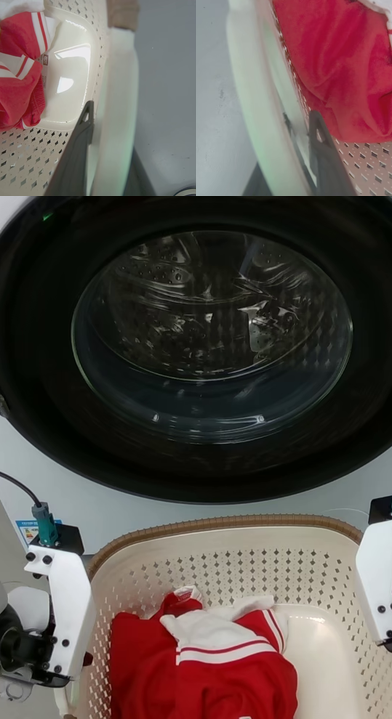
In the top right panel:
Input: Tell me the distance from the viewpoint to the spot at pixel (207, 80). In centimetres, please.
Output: 43.7 cm
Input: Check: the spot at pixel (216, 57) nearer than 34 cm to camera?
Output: no
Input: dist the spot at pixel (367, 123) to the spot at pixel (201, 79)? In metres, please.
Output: 0.381 m
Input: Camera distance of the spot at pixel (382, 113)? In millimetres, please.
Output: 170 mm
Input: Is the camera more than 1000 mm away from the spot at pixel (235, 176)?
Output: no
